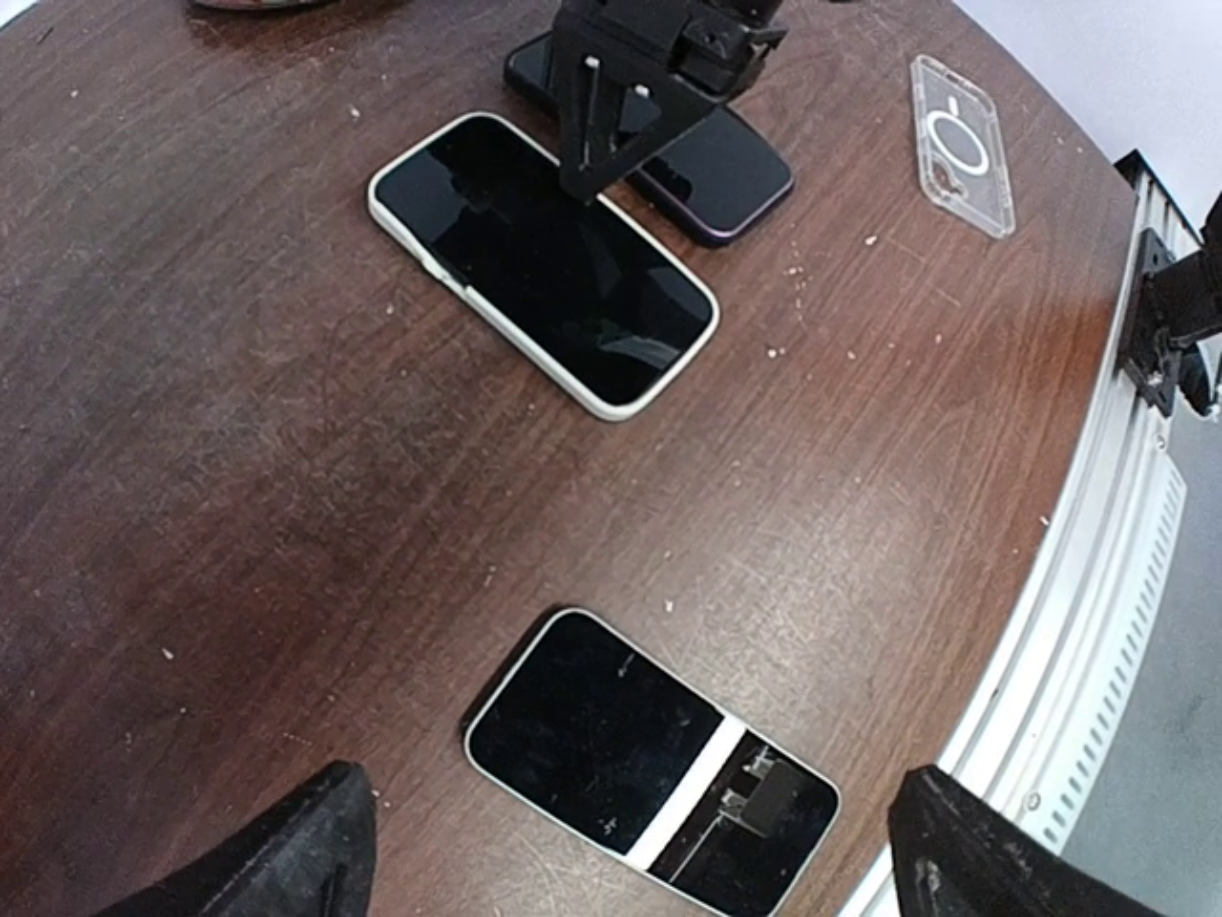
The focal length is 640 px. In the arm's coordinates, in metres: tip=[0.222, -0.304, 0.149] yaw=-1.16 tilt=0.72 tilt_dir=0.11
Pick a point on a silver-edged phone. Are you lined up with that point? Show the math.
Silver-edged phone: at (650, 755)
Spot straight below the gripper: (541, 718)
Offset right in the picture ≈ 0.041 m
Offset up in the picture ≈ -0.016 m
Picture right, in the arm's axes = (cos(yaw), sin(yaw)) = (cos(-1.16), sin(-1.16)) = (0.399, -0.917)
Picture up, in the arm's axes = (-sin(yaw), cos(yaw)) = (0.917, 0.399)
Move = offset right * picture right + offset up * picture up = 0.041 * (0.399, -0.917) + (-0.016) * (0.917, 0.399) = (0.002, -0.044) m
New position = tip + move = (0.222, -0.304) + (0.002, -0.044) = (0.224, -0.348) m
Length of the move = sqrt(0.002^2 + (-0.044)^2) = 0.044 m
Lined up (within 0.02 m)? 0.044 >= 0.02, so no
